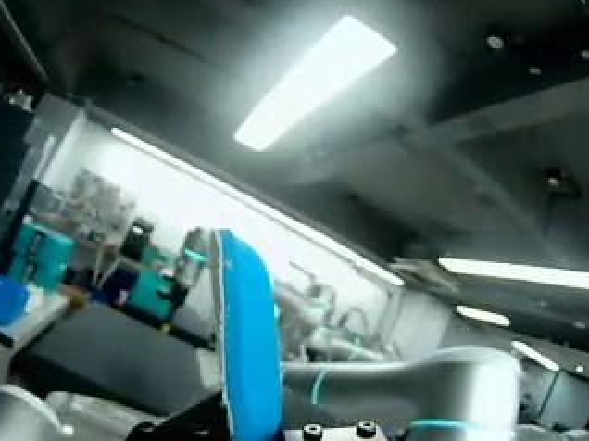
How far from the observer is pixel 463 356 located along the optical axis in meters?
0.358

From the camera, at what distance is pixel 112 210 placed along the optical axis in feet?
14.324

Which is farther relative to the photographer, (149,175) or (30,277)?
(149,175)

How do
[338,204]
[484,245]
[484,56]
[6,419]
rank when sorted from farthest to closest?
[338,204] → [484,245] → [484,56] → [6,419]

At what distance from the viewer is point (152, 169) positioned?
4731 millimetres

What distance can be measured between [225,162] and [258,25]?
219.9cm

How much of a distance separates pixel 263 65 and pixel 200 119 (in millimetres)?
1560

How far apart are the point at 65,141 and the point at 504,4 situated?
16.076 ft

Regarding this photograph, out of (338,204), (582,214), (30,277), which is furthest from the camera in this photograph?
(338,204)

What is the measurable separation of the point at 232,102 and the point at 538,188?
3.046 metres

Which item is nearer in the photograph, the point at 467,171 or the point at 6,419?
the point at 6,419

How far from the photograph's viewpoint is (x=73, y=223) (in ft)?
13.307

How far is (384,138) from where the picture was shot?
10.272 feet

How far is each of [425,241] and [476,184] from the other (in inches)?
70.65

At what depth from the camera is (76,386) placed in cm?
108.5

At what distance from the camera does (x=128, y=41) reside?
3.470 meters

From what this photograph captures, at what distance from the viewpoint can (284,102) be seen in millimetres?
2646

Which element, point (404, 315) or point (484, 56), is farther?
point (404, 315)

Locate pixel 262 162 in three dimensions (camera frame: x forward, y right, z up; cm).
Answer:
(469.8, -38.3, 70.7)

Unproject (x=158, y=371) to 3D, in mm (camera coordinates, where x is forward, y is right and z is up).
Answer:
(1627, -619, -691)

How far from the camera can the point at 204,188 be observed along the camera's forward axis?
4.887 meters

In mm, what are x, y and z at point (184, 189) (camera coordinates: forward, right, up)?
(4803, -1380, 397)

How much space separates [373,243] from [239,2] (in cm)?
340.1
